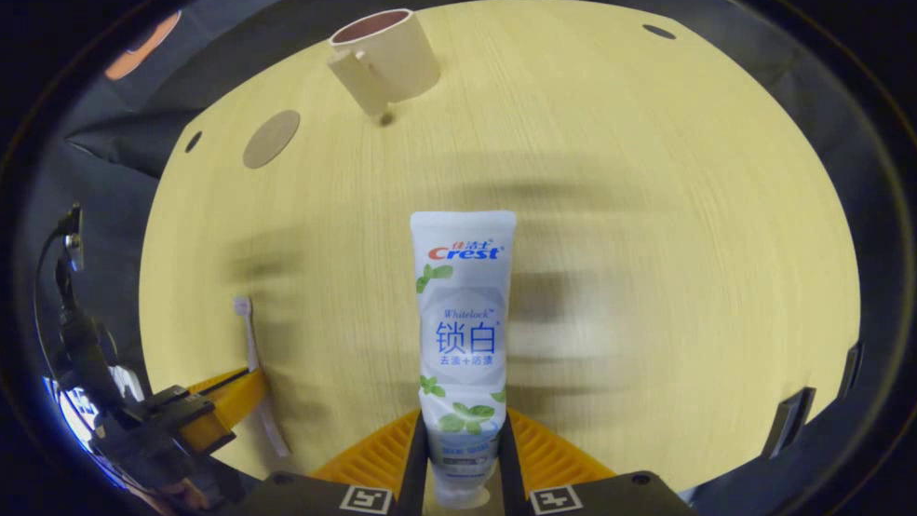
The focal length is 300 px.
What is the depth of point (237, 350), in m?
0.247
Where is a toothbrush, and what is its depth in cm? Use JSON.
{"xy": [242, 303], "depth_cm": 24.7}
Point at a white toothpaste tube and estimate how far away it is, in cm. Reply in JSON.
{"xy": [462, 239], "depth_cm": 11.5}
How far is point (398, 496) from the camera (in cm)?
6.9
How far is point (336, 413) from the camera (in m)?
0.214
